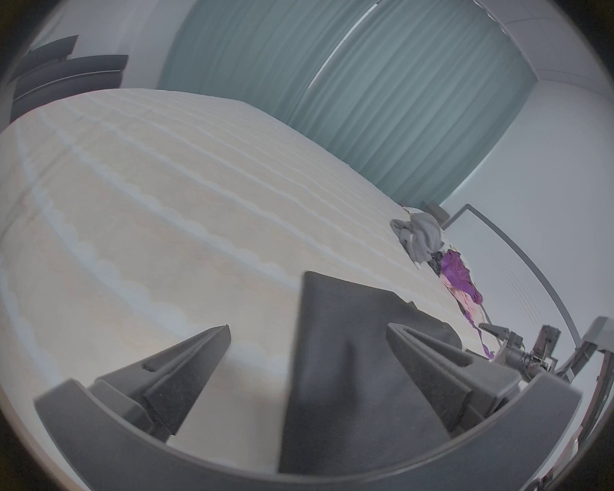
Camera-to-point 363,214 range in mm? Roughly 446 mm.
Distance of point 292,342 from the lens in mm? Roughly 121 mm.
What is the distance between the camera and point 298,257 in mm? Roughly 191 mm.
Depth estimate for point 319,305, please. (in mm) Roughly 148 mm.
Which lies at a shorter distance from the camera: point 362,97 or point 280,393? Point 280,393.
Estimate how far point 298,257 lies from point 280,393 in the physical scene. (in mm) Roughly 132 mm.
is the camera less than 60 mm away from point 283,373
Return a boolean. False
